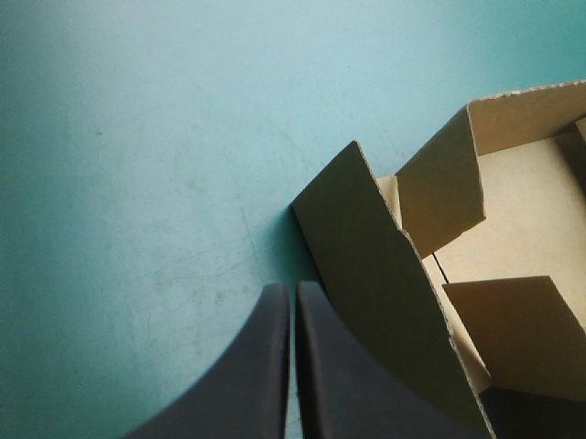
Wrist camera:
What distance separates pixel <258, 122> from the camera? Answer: approximately 38.2 cm
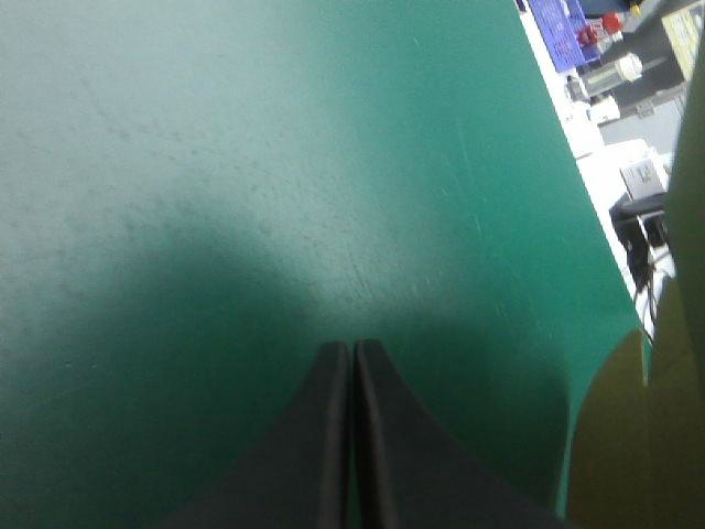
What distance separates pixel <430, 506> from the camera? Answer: approximately 6.1 cm
